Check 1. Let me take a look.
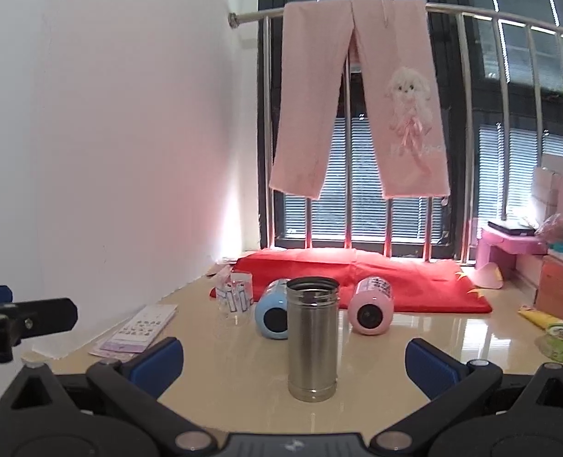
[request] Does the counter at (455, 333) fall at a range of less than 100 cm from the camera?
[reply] Yes
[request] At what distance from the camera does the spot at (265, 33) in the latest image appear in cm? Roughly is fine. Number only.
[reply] 108
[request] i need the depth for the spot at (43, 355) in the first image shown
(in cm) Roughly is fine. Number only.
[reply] 48
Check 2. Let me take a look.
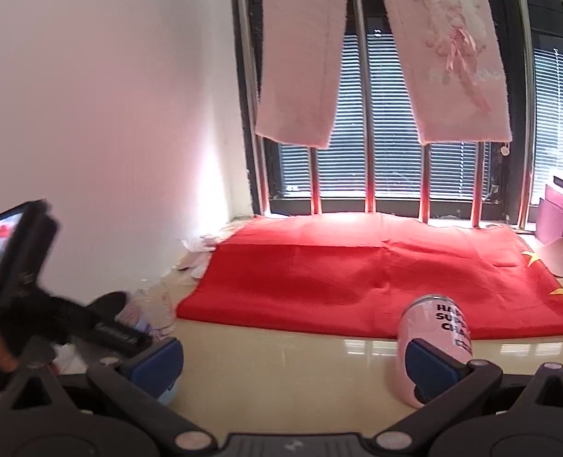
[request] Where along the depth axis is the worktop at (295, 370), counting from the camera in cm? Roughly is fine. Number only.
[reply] 39
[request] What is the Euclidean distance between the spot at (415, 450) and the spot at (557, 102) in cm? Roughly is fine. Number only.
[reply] 96
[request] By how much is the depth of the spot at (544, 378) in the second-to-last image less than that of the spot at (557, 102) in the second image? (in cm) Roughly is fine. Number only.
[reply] 55
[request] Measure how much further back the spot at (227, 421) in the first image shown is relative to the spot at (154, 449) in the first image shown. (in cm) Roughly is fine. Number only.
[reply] 31
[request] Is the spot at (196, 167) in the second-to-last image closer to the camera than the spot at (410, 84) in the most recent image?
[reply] No
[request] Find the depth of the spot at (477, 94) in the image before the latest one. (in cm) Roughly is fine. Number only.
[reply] 95
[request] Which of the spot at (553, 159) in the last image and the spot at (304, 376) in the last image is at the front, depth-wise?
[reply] spot at (304, 376) in the last image
